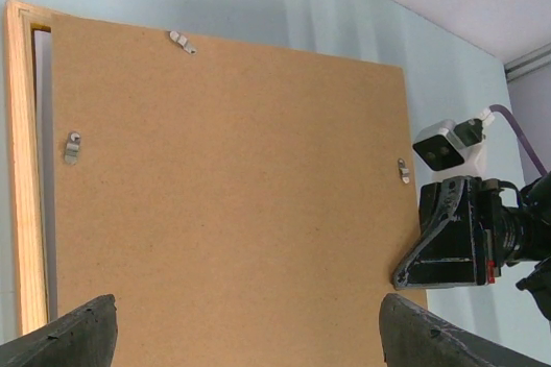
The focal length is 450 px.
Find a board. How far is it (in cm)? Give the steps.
Location: (233, 206)
Edges: (55, 255), (401, 255)
Apparent span = 401 - 55 = 346 px
True span ≈ 28.7 cm
Depth = focal length * true span / apparent span = 450 * 28.7 / 346 = 37.3 cm
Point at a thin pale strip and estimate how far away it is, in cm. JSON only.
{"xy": [43, 154], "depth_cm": 31.6}
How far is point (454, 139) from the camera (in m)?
0.43
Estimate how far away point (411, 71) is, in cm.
64.5
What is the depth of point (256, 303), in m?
0.35
